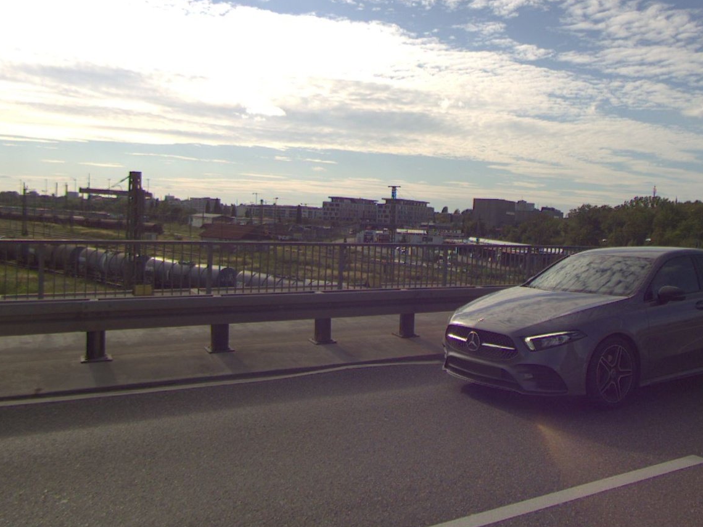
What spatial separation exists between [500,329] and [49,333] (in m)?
5.22

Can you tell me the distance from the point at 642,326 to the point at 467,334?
1.60 metres

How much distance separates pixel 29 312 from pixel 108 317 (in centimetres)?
71

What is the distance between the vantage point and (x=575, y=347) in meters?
5.23

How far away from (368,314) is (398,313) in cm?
110

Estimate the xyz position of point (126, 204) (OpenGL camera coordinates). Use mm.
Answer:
(-9318, 2350, -25536)

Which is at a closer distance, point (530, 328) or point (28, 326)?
point (530, 328)

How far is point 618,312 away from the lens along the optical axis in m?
5.51

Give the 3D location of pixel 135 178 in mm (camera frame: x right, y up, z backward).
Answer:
(-9000, 3436, -25634)

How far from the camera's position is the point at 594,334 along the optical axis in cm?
533

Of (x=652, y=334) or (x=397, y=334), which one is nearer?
(x=652, y=334)

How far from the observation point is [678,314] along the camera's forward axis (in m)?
5.73

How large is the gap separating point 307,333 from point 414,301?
1471 mm

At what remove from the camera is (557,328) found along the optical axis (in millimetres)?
5331

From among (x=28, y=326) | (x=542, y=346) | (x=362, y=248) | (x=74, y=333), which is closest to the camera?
(x=542, y=346)

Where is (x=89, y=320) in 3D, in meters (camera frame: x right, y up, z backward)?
(-2.65, -0.55, -6.29)

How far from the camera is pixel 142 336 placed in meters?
7.40

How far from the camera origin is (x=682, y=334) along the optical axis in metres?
6.00

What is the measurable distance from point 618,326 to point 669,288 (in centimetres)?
70

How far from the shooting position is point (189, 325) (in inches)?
319

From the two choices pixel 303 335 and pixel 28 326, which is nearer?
pixel 28 326

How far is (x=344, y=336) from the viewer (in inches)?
312

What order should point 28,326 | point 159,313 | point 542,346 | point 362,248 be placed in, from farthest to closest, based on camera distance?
point 362,248, point 159,313, point 28,326, point 542,346
